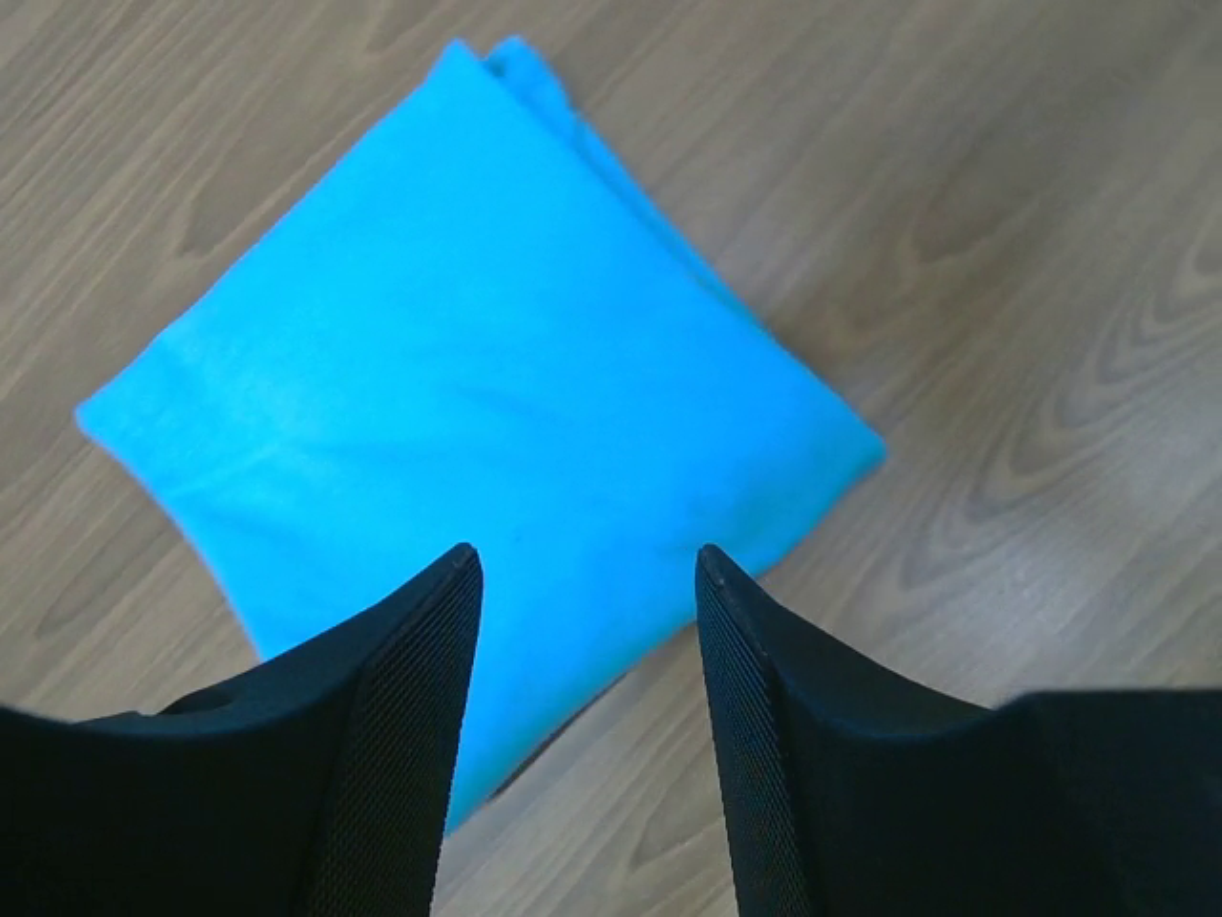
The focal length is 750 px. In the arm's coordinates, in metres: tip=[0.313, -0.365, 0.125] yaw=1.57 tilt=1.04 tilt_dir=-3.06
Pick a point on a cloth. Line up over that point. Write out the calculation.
Cloth: at (472, 344)
Where the gripper would land: (636, 572)
Gap right in the image ≈ -0.053 m
Gap up in the image ≈ 0.074 m
Image right, in the arm's axes = (cos(yaw), sin(yaw)) = (cos(1.57), sin(1.57)) = (0.001, 1.000)
Image up, in the arm's axes = (-sin(yaw), cos(yaw)) = (-1.000, 0.001)
Move = gap right × image right + gap up × image up = -0.053 × (0.001, 1.000) + 0.074 × (-1.000, 0.001) = (-0.074, -0.053) m
New position = tip + move = (0.313, -0.365) + (-0.074, -0.053) = (0.239, -0.418) m
Distance to move = √((-0.074)² + (-0.053)²) = 0.091 m
Lined up already (within 0.02 m)? 0.091 ≥ 0.02, so no
